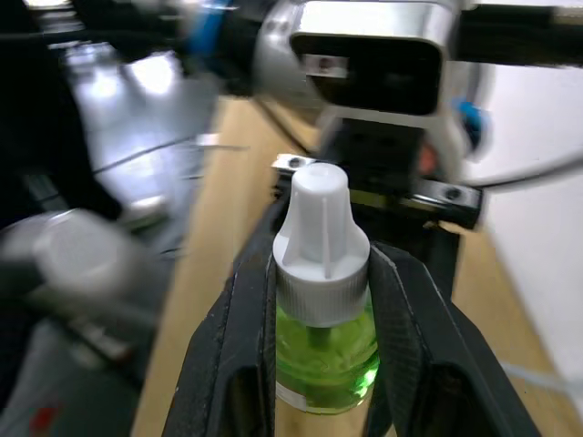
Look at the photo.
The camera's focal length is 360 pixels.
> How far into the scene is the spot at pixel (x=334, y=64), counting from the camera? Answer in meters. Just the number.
0.113
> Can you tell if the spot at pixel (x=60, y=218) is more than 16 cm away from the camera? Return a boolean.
True
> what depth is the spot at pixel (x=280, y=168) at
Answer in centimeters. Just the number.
13.3
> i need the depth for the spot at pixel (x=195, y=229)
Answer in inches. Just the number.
13.2
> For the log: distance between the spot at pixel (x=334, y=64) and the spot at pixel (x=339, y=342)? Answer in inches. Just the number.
3.4
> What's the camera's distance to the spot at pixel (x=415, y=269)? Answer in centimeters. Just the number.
7.8
